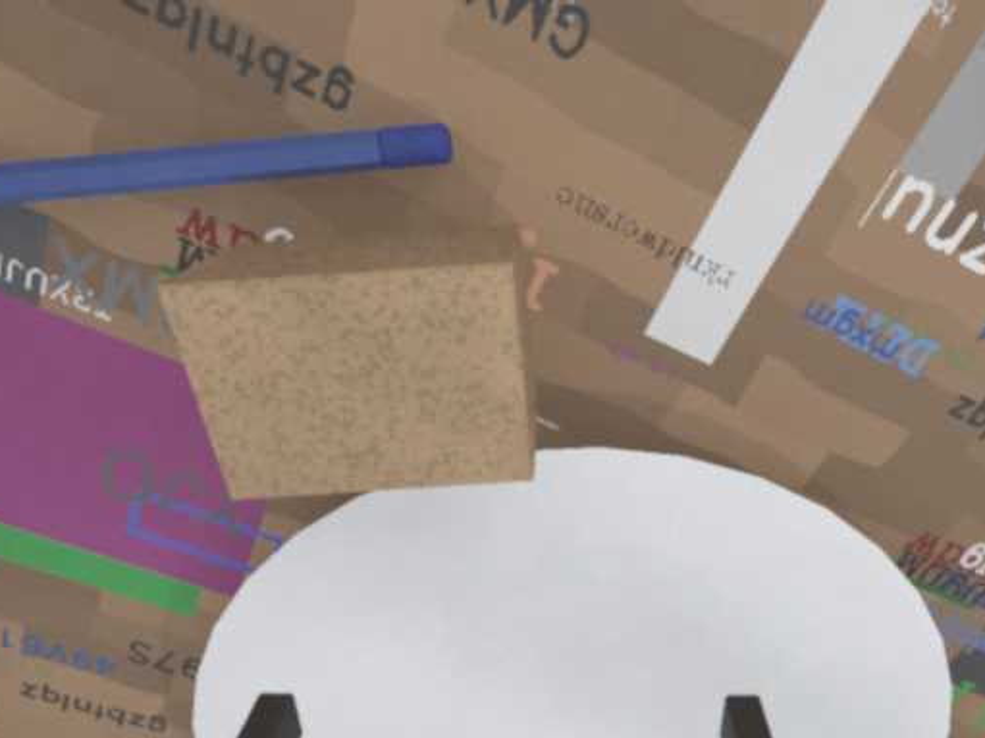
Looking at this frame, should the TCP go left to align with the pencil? Yes
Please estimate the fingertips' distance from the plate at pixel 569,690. The fingertips are 107 mm from the plate.
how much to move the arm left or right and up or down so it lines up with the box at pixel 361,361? I'd say 30 mm left and 55 mm up.
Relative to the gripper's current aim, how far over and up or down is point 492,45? Go 5 mm left and 110 mm up.
